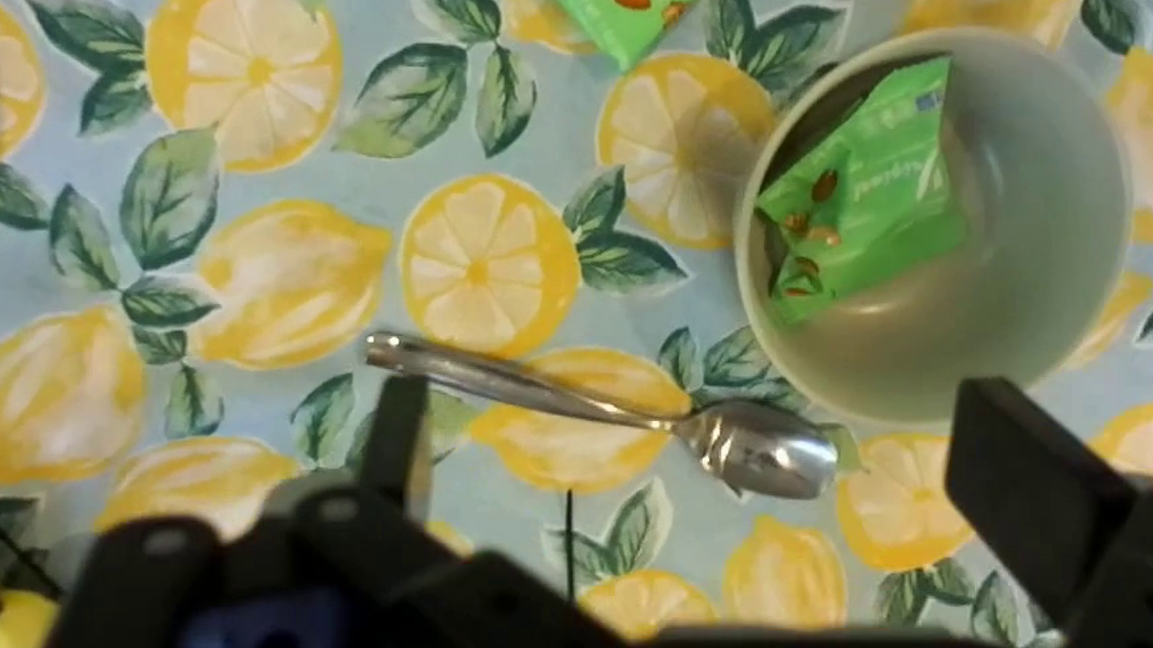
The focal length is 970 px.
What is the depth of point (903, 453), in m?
0.440
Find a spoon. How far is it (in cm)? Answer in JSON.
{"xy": [753, 442], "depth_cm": 41.6}
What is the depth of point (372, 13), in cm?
37.2
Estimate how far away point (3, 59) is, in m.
0.366
